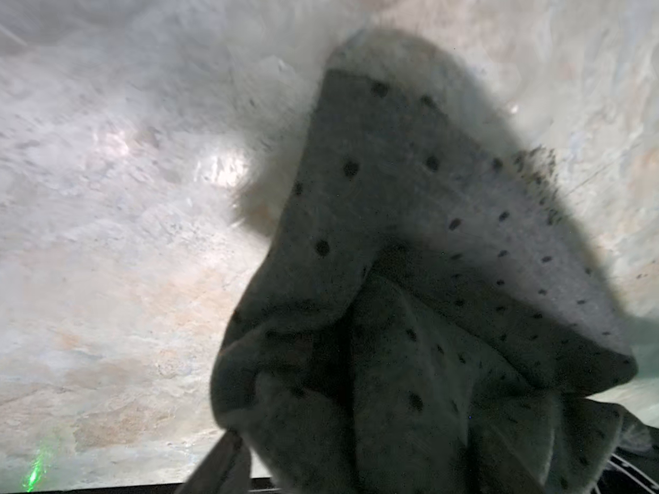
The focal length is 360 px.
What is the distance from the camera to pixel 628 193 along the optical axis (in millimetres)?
134

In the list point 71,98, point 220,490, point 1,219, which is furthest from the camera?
point 1,219

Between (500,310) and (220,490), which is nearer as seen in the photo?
(220,490)

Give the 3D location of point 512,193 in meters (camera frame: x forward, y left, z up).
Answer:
(0.118, -0.064, 0.017)

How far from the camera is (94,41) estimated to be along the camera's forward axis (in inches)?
3.50

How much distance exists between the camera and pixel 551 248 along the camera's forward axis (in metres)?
0.138

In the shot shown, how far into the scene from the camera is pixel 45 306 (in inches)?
5.87

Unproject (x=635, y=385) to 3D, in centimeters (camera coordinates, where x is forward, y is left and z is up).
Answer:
(26.9, -24.5, -10.3)

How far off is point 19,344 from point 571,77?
0.753 feet

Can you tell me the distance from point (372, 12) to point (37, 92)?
8.8 centimetres

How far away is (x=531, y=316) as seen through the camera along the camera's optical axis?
15.7 cm

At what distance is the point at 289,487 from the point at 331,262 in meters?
0.050

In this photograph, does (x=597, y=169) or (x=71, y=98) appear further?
(x=597, y=169)

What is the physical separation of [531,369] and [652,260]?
7.9 cm

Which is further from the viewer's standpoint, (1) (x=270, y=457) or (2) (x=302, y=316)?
(2) (x=302, y=316)

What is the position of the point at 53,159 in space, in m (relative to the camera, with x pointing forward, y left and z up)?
(0.109, 0.078, 0.024)

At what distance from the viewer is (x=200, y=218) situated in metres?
0.126

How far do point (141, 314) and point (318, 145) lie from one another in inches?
4.29

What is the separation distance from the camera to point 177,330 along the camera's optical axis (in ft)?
0.544

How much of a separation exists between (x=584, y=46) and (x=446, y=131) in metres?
0.046

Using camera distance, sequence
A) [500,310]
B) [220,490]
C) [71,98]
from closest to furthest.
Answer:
[220,490], [71,98], [500,310]

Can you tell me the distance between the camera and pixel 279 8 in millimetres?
86

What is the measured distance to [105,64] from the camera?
0.092 meters
